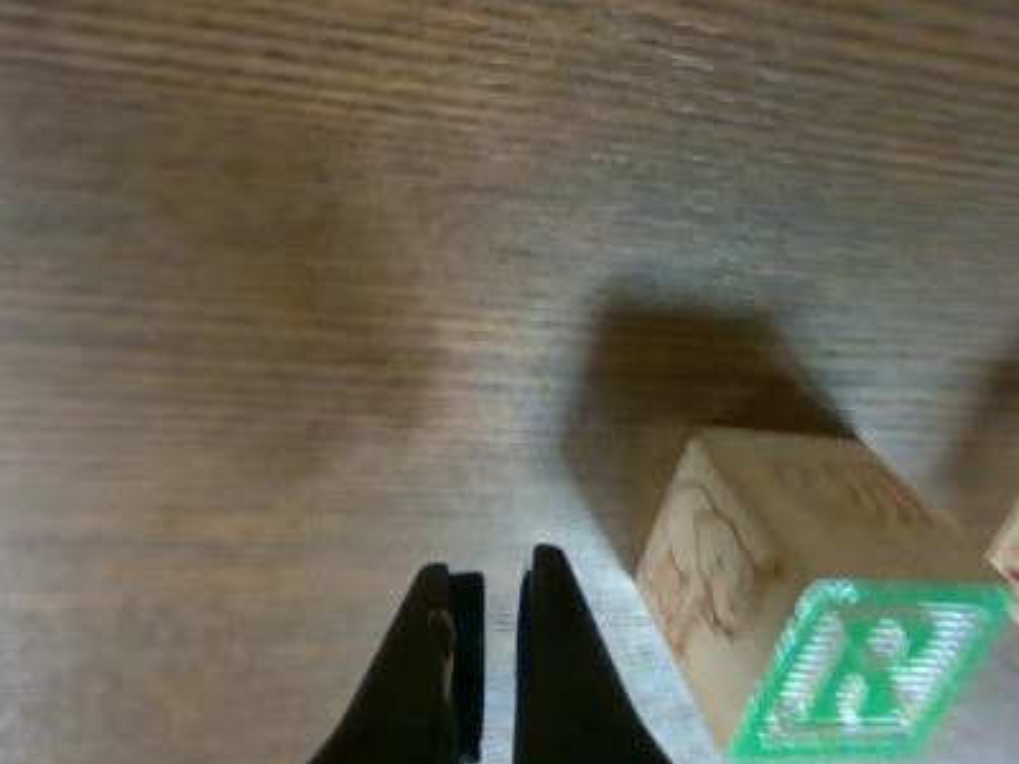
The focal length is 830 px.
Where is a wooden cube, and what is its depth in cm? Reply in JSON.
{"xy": [829, 599], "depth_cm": 9.1}
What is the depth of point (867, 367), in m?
0.12
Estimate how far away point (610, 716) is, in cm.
6.5
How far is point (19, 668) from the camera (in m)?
0.11
